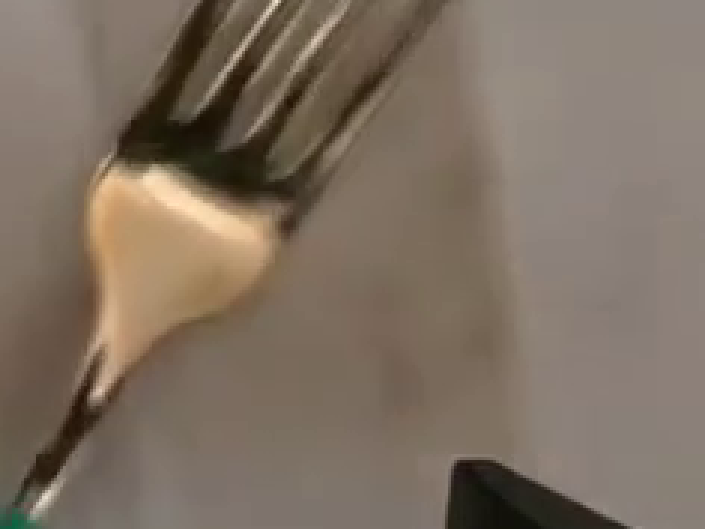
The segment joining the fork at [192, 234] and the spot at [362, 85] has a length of 0.029 m.
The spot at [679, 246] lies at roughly 0.144 m from the camera.
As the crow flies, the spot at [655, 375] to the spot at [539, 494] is 0.051 m.
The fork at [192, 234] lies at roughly 0.123 m from the camera.
